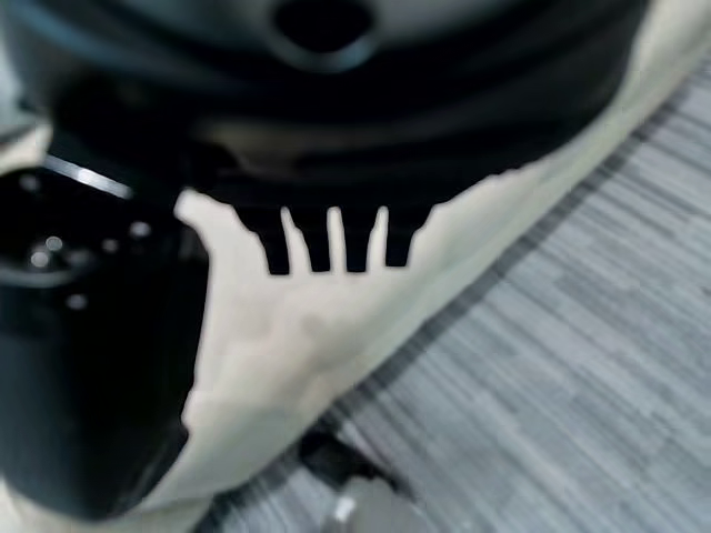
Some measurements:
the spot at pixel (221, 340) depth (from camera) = 24.7 centimeters
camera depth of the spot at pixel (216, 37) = 4.1 centimeters
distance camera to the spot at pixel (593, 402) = 53.8 centimeters
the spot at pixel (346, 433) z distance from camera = 57.5 centimeters
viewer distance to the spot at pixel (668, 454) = 49.6 centimeters
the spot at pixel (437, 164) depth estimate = 6.2 centimeters
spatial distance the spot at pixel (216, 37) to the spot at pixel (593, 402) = 68.0 centimeters
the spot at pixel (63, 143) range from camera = 6.1 centimeters
